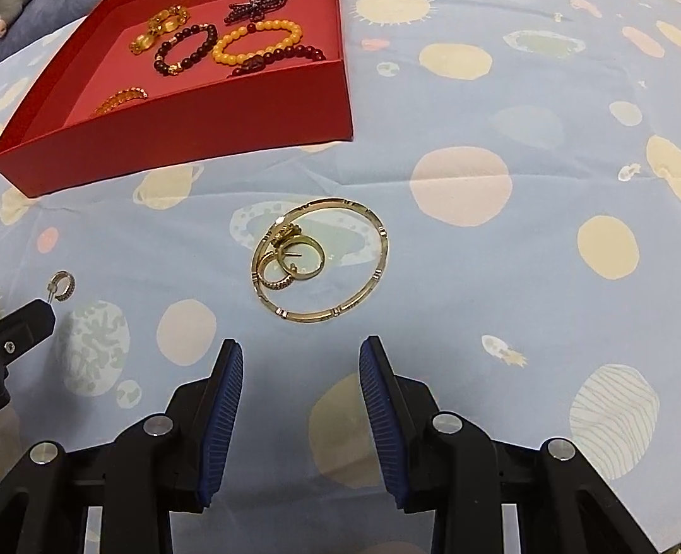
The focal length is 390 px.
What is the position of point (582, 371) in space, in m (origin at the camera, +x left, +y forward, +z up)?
(-0.099, 0.134, -0.039)

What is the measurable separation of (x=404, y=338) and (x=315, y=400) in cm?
4.1

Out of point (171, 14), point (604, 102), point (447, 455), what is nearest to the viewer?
point (447, 455)

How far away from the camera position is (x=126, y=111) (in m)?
0.162

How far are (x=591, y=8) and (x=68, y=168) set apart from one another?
0.458 m

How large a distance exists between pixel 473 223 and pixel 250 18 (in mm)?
258

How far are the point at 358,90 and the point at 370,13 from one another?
104 mm

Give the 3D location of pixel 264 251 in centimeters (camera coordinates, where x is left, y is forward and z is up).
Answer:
(3.5, 17.5, 1.2)

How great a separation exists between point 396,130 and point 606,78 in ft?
0.562

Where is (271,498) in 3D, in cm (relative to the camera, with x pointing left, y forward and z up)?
(2.4, 12.9, -8.4)

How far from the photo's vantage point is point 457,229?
0.549ft

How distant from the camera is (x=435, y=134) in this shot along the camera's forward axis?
19.2cm

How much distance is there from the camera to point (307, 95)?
0.547 ft

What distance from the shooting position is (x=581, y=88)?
0.198 m

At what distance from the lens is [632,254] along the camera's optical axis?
0.150m

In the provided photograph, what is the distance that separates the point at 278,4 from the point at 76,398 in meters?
0.330

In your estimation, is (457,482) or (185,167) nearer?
(457,482)

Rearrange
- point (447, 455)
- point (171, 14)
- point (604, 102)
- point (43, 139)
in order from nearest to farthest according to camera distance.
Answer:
point (447, 455) < point (43, 139) < point (604, 102) < point (171, 14)

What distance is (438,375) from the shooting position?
0.468 feet

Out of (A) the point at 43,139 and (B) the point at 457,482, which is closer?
(B) the point at 457,482

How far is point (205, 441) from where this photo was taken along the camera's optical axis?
0.076 metres

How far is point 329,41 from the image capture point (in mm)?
241

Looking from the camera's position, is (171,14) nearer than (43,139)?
No
